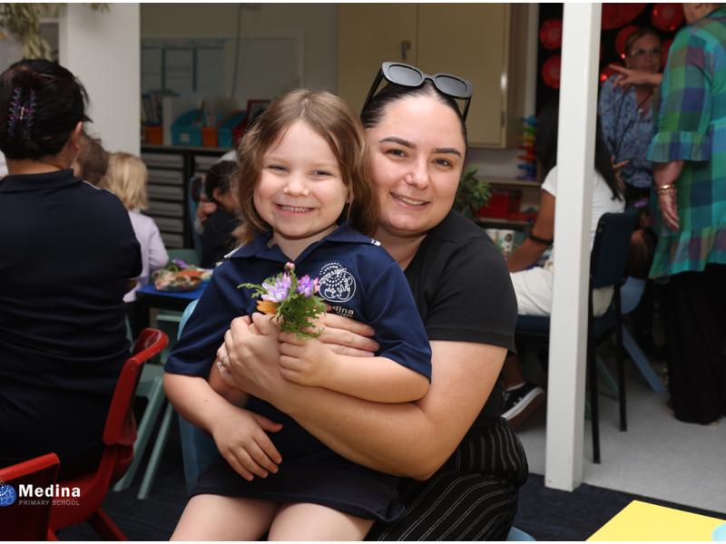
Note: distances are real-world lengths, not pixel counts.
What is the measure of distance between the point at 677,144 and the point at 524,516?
1.83 meters

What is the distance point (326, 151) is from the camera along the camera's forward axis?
1469mm

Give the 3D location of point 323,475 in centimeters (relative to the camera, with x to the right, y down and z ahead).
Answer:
(-6, 32, 141)

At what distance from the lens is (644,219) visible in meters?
4.75

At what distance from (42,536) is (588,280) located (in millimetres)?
2245

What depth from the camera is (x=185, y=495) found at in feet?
11.0

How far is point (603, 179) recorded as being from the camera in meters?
4.01

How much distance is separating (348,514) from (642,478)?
2584 mm

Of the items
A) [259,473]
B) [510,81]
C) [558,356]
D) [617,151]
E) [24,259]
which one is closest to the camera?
[259,473]

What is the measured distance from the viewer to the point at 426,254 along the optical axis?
1593mm

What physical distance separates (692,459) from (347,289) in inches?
115

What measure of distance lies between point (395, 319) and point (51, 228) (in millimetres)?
1172

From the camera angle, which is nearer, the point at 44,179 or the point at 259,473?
the point at 259,473

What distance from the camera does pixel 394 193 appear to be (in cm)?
158

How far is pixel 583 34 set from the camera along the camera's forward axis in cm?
321

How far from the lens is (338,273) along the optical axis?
1.44m

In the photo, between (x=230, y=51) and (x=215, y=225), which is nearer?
(x=215, y=225)

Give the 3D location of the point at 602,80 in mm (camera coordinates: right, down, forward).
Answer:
(1650, -1324, 6234)

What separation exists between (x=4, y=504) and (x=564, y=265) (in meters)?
2.20

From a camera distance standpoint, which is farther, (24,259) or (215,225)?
(215,225)

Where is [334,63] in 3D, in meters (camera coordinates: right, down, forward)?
(-0.24, -1.77, 7.65)

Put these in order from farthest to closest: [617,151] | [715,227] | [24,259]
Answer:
1. [617,151]
2. [715,227]
3. [24,259]

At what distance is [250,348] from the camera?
1356mm
